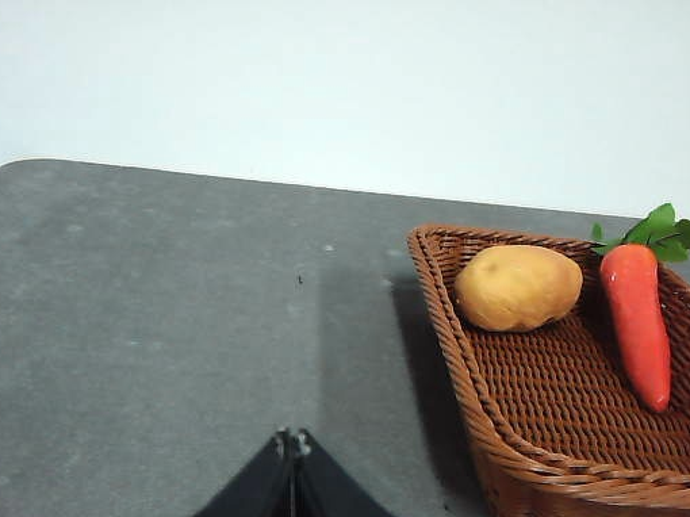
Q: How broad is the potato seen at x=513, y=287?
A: 61 millimetres
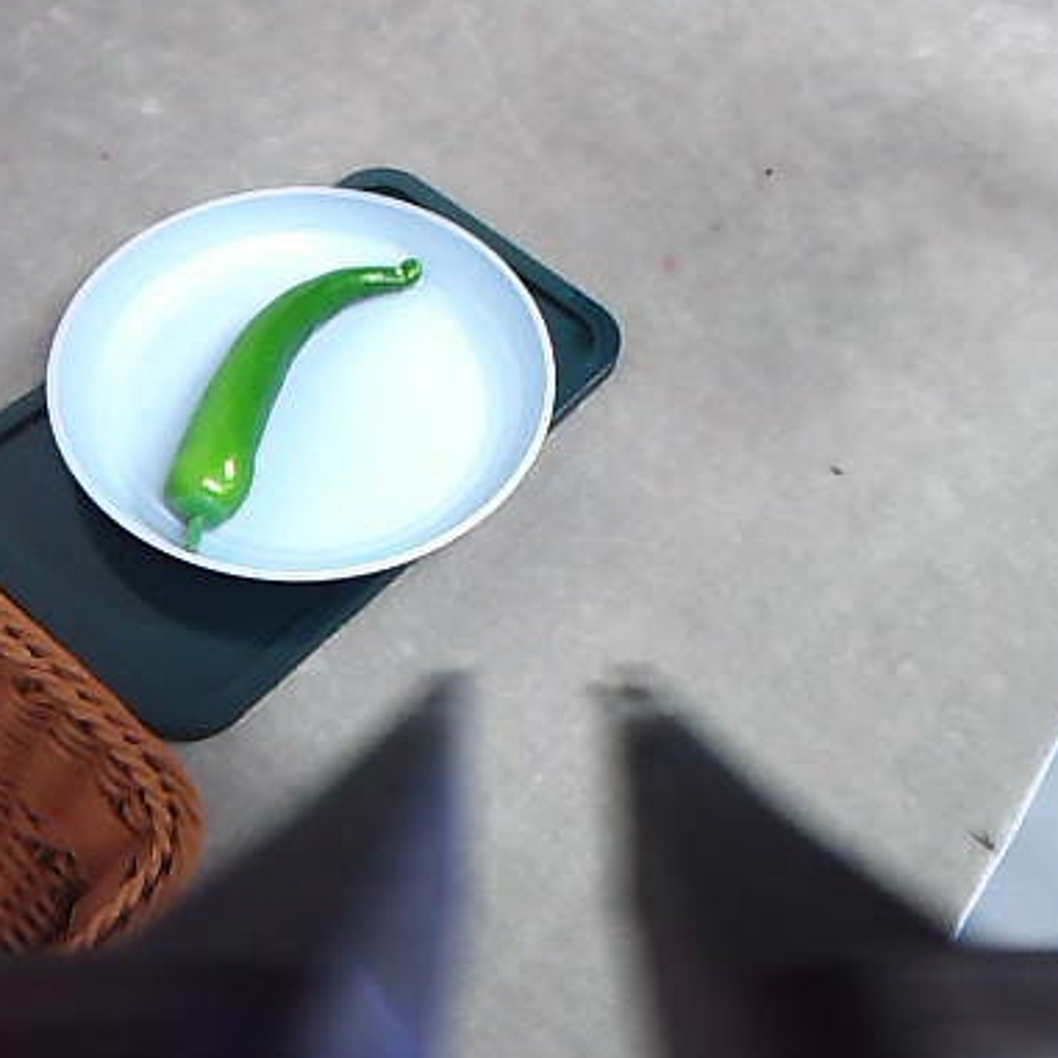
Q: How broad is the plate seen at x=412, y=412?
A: 202 millimetres
